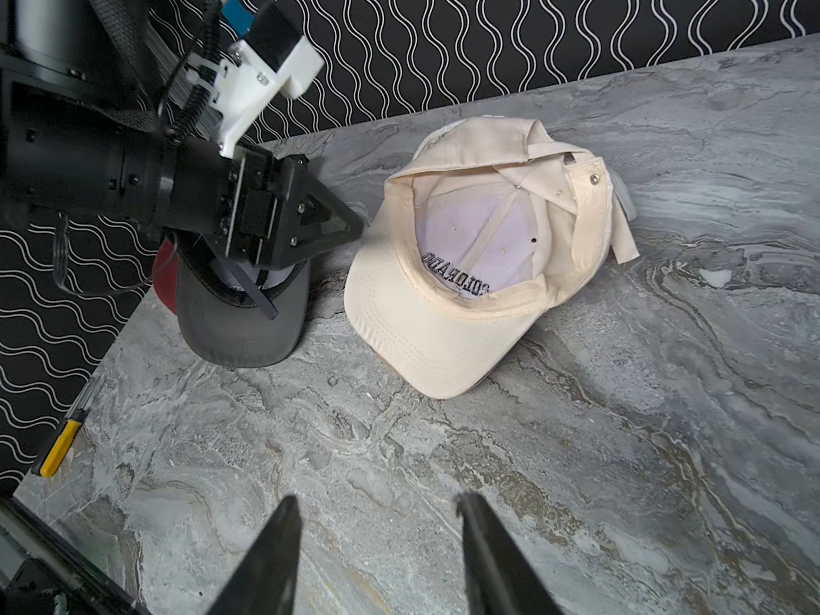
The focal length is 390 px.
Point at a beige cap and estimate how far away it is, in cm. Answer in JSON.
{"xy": [493, 232], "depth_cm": 37.5}
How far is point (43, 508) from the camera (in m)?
0.523
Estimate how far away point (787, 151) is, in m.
0.379
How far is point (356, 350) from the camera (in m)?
0.458
